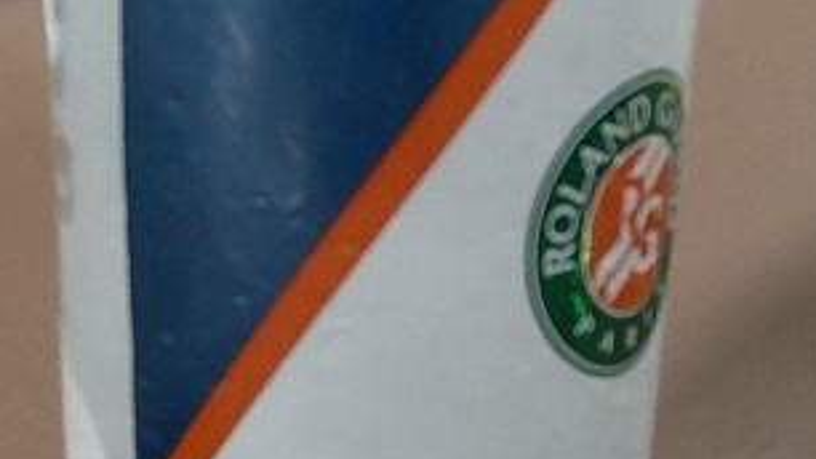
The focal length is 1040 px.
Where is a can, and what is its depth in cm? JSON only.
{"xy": [372, 238], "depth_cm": 9.9}
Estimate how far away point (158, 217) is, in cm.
10.1
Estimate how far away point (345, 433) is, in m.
0.10
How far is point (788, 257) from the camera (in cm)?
35.0
